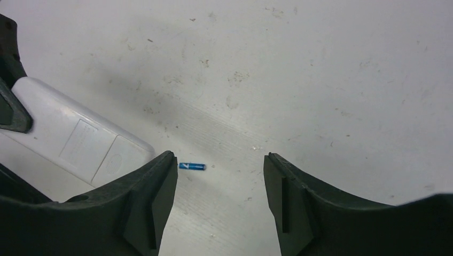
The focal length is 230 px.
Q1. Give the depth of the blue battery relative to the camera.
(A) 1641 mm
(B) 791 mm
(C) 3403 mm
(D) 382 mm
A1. D

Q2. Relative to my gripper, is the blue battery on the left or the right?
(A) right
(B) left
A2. B

